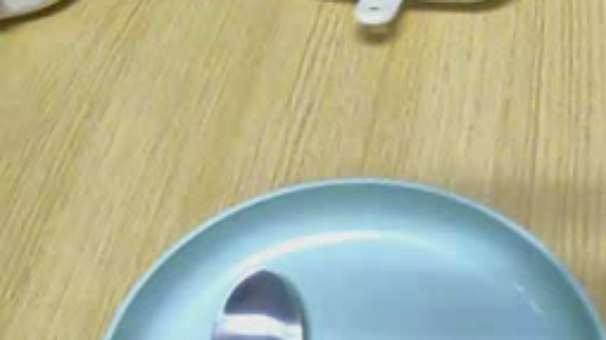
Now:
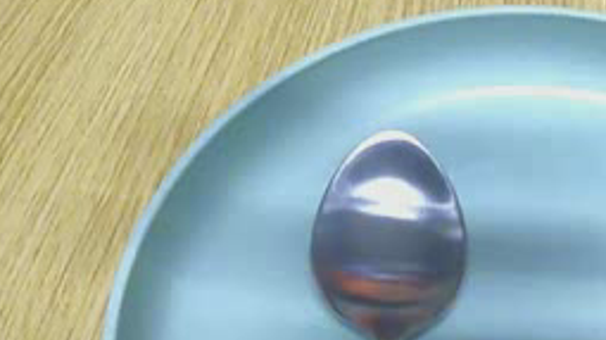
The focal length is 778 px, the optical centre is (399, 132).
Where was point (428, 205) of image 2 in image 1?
[285, 316]
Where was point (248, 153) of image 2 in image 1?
[175, 284]
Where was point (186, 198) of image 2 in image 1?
[136, 315]
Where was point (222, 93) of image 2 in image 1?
[165, 231]
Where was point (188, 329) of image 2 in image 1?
out of view
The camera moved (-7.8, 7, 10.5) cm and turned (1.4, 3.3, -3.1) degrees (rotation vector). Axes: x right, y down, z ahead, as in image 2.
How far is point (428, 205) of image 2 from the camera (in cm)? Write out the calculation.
In image 1: (285, 316)
Lens distortion: too large to triangulate
Estimated depth ≈ 19.6 cm
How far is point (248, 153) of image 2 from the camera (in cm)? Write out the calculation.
In image 1: (175, 284)
Lens distortion: too large to triangulate
Estimated depth ≈ 19.8 cm
